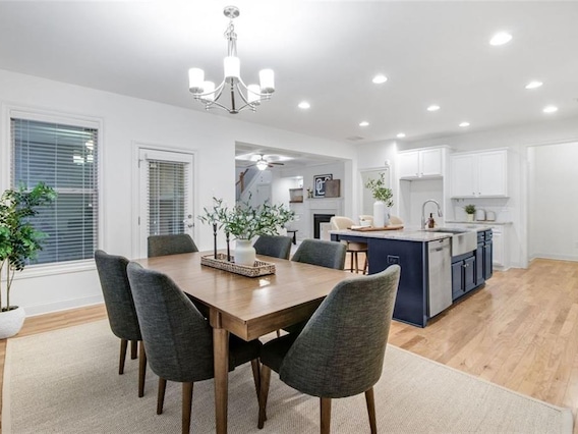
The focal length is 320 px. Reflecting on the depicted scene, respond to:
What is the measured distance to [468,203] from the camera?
6412mm

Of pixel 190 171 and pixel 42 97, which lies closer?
pixel 42 97

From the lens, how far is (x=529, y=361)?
2.43 meters

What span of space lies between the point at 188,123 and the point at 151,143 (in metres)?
0.65

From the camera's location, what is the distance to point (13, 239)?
2.71 m

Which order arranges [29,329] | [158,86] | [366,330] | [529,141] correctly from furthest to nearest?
[529,141] → [158,86] → [29,329] → [366,330]

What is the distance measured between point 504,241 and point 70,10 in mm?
6568

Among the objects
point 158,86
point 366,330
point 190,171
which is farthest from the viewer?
point 190,171

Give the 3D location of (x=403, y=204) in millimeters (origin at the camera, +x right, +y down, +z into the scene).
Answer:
(2490, -279, 7074)

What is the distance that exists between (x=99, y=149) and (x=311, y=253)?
9.69 ft

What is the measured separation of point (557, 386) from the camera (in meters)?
2.09

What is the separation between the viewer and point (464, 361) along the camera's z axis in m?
2.42

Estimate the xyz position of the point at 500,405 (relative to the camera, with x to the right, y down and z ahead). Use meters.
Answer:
(1.21, 1.09, 1.88)

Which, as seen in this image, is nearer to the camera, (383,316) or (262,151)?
(383,316)

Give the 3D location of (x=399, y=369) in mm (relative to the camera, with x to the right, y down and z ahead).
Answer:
(776, 1073, 2287)

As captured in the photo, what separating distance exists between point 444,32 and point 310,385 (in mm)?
2721

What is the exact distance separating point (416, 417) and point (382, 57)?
2.83 meters

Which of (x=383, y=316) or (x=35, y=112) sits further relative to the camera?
(x=35, y=112)

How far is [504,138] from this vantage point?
19.3 feet

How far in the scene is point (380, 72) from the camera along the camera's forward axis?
3323 millimetres

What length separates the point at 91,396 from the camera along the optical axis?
1.90 meters

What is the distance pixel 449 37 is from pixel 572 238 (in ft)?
19.5

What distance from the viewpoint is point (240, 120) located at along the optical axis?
5148mm
